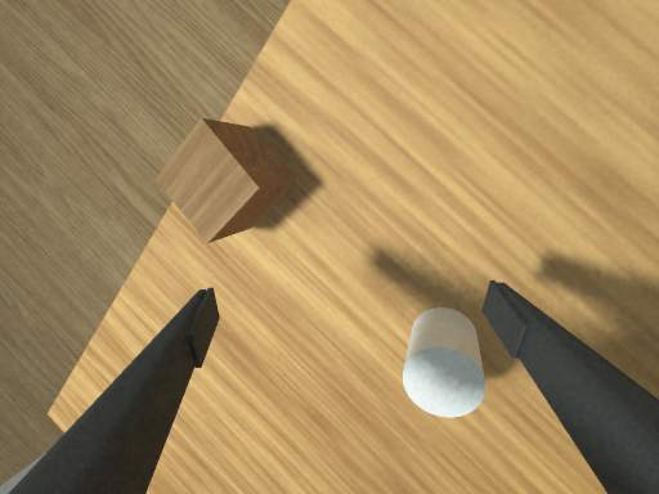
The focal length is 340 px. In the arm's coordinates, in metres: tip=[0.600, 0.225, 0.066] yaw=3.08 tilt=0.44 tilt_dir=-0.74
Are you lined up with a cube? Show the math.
Cube: pixel (224, 179)
Going straight down, the gripper lands at: (385, 250)
Gap right in the picture ≈ -0.064 m
Gap up in the picture ≈ 0.036 m
Picture right, in the arm's axes = (cos(yaw), sin(yaw)) = (cos(3.08), sin(3.08)) = (-0.998, 0.062)
Picture up, in the arm's axes = (-sin(yaw), cos(yaw)) = (-0.062, -0.998)
Move = gap right × picture right + gap up × picture up = -0.064 × (-0.998, 0.062) + 0.036 × (-0.062, -0.998) = (0.062, -0.040) m
Goal = tip + move = (0.600, 0.225) + (0.062, -0.040) = (0.662, 0.185) m
Length of the move = √(0.062² + (-0.040)²) = 0.074 m
Lined up (within 0.02 m)? 0.074 ≥ 0.02, so no
